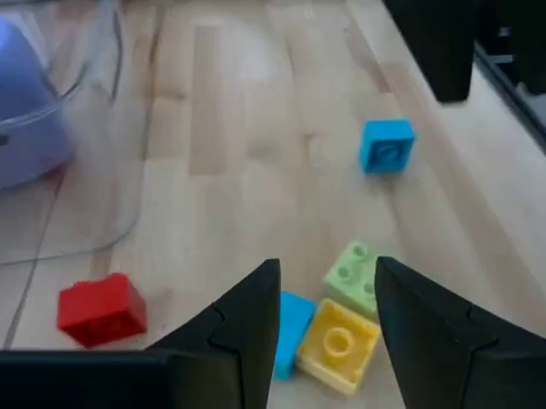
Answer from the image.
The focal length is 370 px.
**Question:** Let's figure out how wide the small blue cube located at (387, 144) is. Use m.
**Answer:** 0.037 metres

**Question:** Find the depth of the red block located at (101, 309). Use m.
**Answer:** 0.170 metres

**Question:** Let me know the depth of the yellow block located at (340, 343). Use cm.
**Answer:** 17.5 centimetres

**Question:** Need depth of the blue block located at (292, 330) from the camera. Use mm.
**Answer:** 167 millimetres

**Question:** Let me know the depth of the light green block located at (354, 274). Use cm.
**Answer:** 19.7 centimetres

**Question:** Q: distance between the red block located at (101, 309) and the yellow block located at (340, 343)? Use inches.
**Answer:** 4.5 inches

